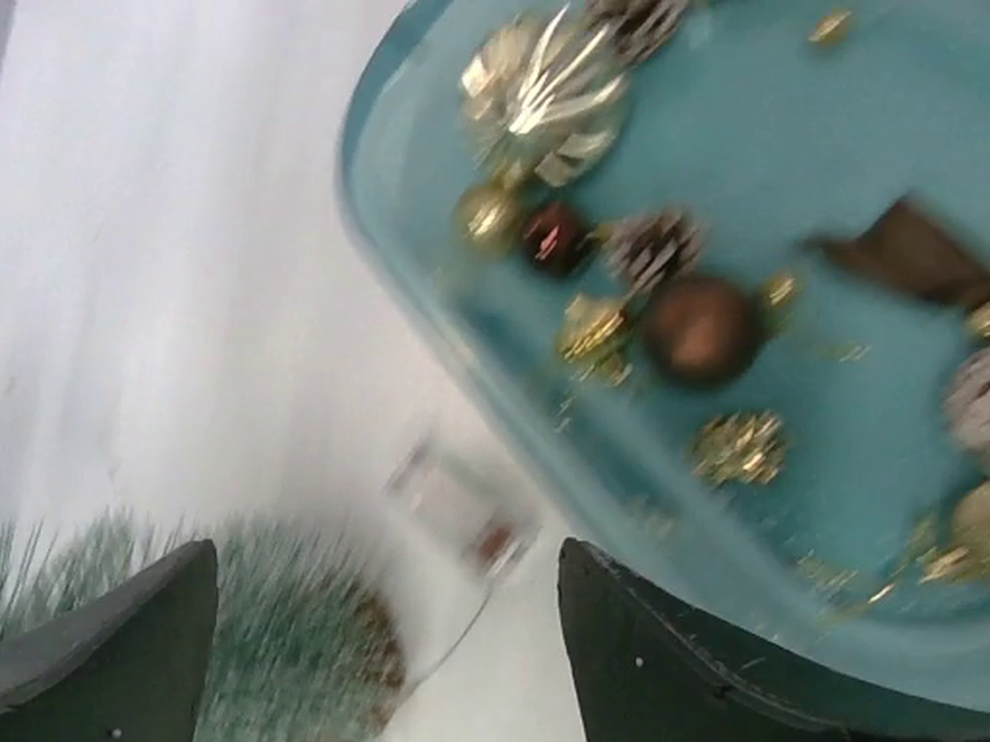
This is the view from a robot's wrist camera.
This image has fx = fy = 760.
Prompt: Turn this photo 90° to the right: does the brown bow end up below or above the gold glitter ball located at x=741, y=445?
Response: below

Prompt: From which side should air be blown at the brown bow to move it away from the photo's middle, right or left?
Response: left

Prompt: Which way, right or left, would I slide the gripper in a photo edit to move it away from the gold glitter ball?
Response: left

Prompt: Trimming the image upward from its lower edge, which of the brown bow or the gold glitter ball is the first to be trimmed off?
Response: the gold glitter ball

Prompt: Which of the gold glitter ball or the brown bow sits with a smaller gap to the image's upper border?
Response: the brown bow

